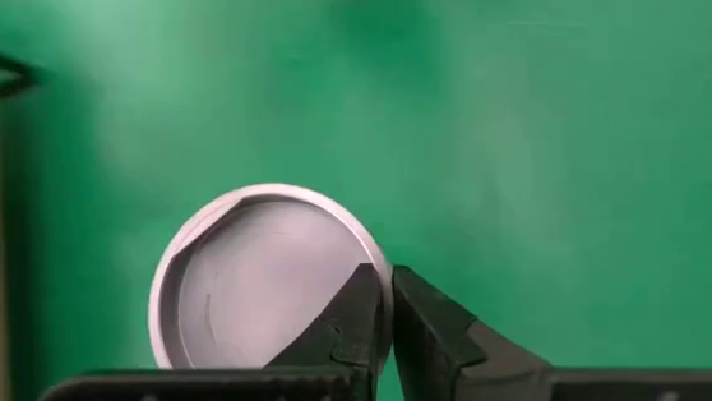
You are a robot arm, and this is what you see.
Query: What's the z-distance of the surface at (78,137) from the camera?
Result: about 23.7 cm
Query: What's the z-distance of the surface at (79,204) from the camera?
Result: about 23.1 cm
Query: What's the z-distance of the surface at (618,150) from the camera?
Result: about 17.4 cm
Query: What's the z-distance of the surface at (511,231) from the camera?
Result: about 17.9 cm
Query: What's the z-distance of the surface at (585,362) from the camera?
Result: about 16.6 cm
Query: What's the z-distance of the surface at (634,323) from the camera?
Result: about 16.4 cm
Query: Find the distance between the surface at (398,298) and the camera.
Result: about 8.7 cm
Query: What's the as-the-crow-flies distance from the surface at (511,231) to the surface at (585,362)?
Result: about 5.9 cm
